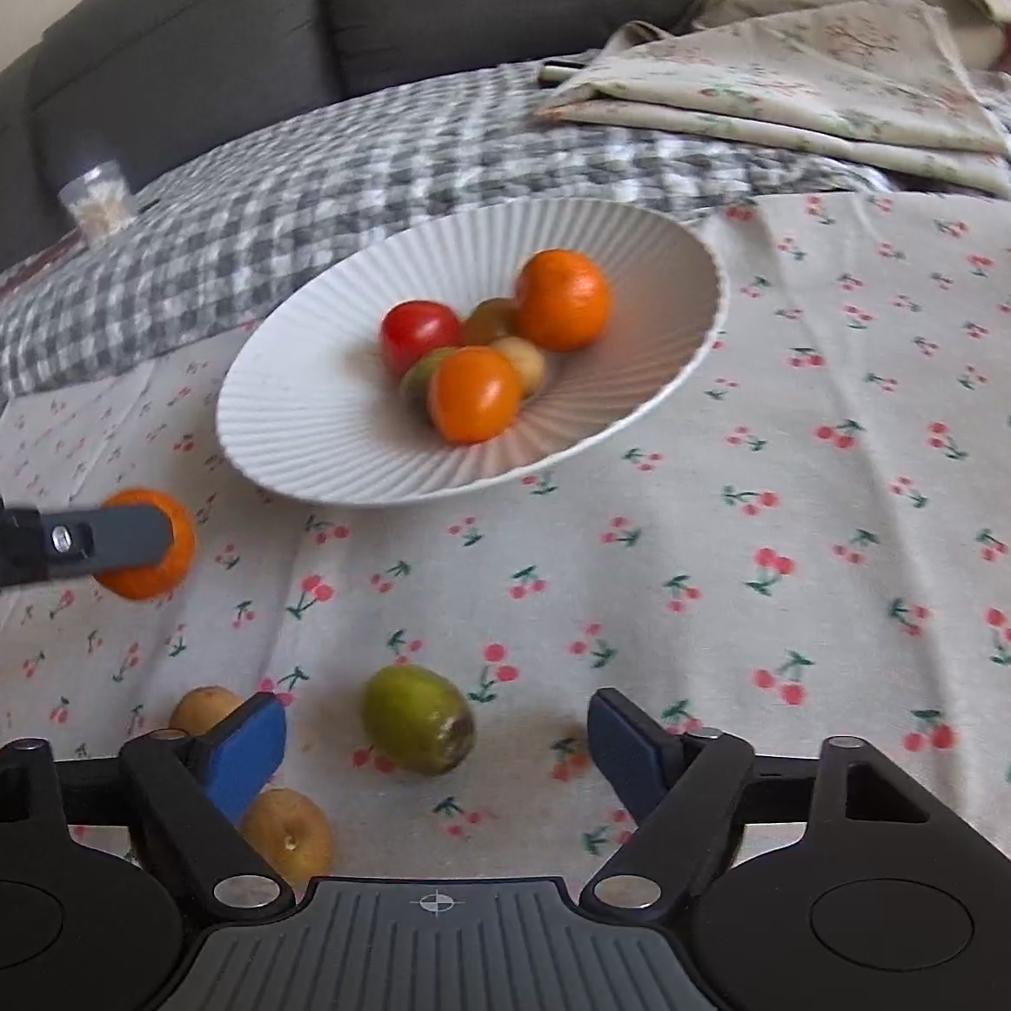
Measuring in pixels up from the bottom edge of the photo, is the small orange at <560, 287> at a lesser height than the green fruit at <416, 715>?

no

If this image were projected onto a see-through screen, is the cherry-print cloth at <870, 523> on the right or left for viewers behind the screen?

left

